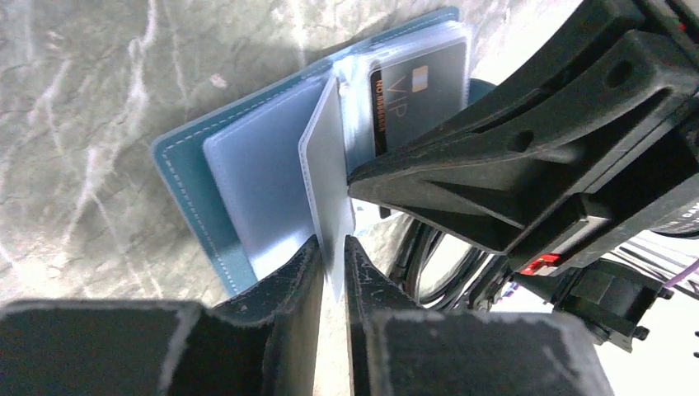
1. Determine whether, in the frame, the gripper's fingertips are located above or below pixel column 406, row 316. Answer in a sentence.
The gripper's fingertips appear above pixel column 406, row 316 in the frame.
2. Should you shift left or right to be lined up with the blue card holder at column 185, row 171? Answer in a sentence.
Relative to the gripper, the blue card holder at column 185, row 171 is on the left.
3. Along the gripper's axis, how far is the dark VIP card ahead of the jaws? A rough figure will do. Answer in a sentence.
Along the tool axis, the dark VIP card sits beyond the tool tip by 6 centimeters.
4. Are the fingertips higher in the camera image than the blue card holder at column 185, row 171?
No.
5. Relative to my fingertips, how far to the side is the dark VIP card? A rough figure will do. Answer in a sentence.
The TCP must translate sideways to align with the dark VIP card, by 4 centimeters to the right.
